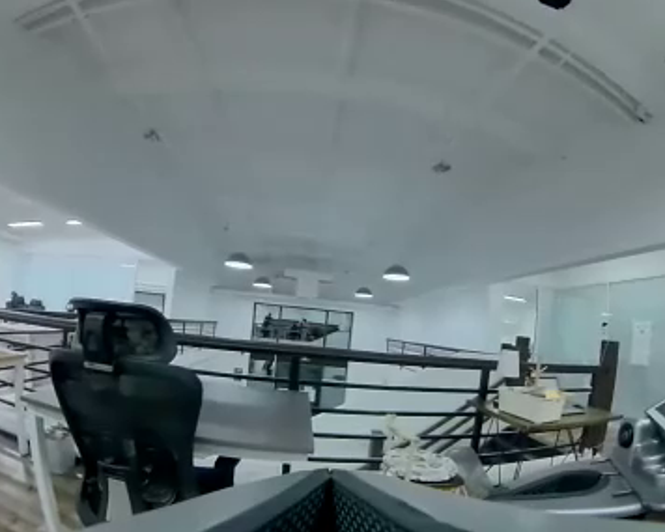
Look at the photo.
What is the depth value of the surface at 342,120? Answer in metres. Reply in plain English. 2.99 m.
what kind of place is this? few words indoor office, upper level
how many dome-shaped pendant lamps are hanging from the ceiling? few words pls four pendant lamps
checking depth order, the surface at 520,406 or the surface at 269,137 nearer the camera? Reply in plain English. The surface at 520,406 is closer.
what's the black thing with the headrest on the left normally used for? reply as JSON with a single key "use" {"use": "sitting at a desk"}
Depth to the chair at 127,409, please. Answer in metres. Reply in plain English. 0.60 m or so.
